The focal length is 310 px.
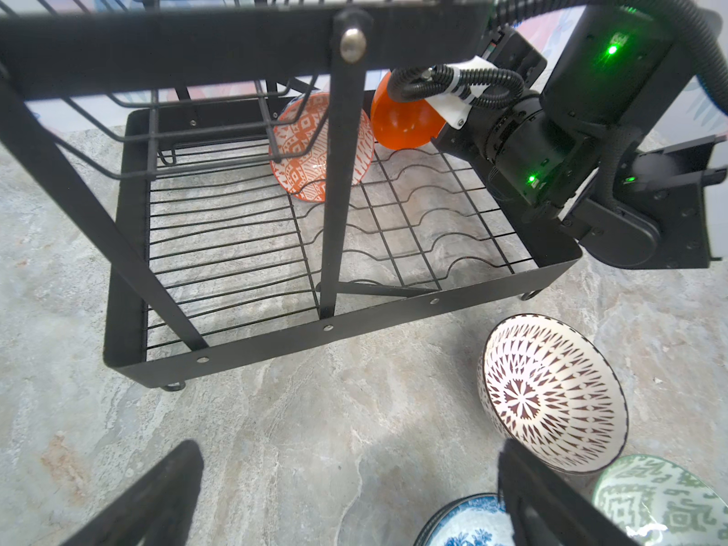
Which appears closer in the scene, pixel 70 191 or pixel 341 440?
pixel 70 191

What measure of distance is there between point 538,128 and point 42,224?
49.6 centimetres

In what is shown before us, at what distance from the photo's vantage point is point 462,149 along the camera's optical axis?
1.081ft

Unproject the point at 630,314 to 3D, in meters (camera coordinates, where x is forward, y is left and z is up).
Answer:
(0.365, -0.306, -0.045)

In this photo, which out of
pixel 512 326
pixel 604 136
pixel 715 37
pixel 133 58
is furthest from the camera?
pixel 512 326

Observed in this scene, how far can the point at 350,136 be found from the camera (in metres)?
0.12

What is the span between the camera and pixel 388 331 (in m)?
0.31

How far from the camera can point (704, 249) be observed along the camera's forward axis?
20.2 cm

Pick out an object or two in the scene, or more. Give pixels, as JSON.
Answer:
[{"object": "cable", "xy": [422, 75]}]

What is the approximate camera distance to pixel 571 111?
8.33 inches

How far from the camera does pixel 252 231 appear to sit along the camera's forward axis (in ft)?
1.14

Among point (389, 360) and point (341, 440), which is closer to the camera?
point (341, 440)

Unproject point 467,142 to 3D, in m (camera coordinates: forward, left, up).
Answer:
(0.324, -0.106, 0.126)

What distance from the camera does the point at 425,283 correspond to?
346 millimetres

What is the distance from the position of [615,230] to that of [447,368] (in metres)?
0.17

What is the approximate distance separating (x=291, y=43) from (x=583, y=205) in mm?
226

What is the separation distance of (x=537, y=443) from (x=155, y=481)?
28.3cm

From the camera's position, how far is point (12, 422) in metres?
0.23
